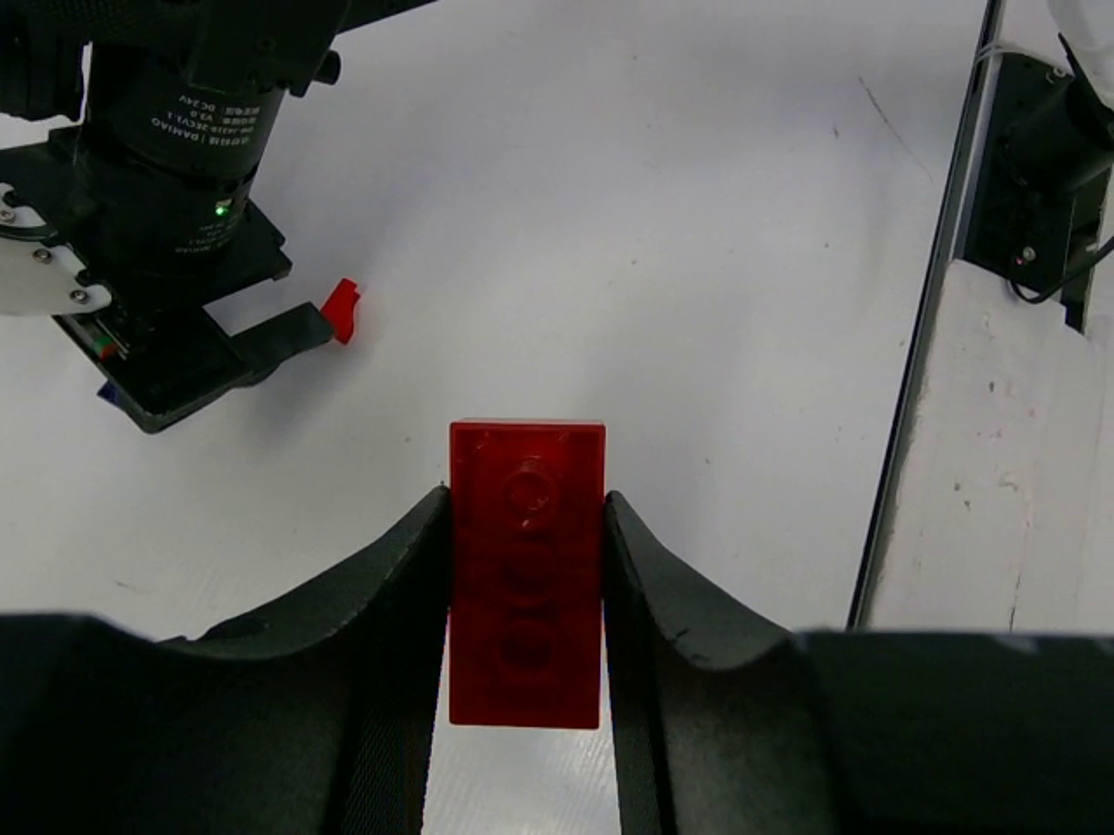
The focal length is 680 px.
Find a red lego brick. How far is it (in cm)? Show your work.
Location: (526, 574)
Opposite edges: (522, 726), (527, 424)
Span in the image = √((527 - 522)² + (726 - 424)²) = 302 px
Real span ≈ 6.3 cm
Depth = focal length · real span / span in the image = 680 · 6.3 / 302 = 14.2 cm
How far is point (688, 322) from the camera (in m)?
0.437
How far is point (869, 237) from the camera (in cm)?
47.5
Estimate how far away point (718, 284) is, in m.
0.447
